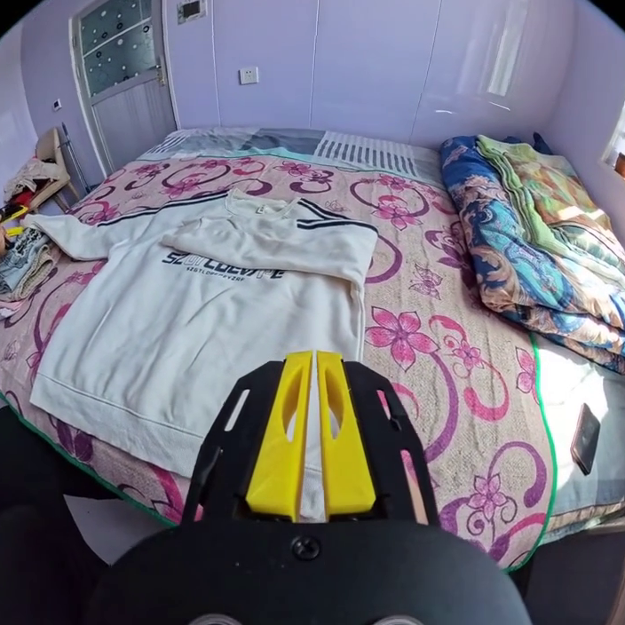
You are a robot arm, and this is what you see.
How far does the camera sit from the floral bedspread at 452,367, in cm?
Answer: 35.8 cm, roughly.
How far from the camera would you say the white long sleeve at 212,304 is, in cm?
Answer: Its depth is about 39.5 cm.
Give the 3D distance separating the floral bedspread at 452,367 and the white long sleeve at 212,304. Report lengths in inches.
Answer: 15.9 in or so.
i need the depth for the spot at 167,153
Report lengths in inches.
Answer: It's roughly 36.5 in from the lens.
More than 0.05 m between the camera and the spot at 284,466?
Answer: yes
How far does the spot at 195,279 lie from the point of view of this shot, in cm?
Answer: About 43.1 cm.
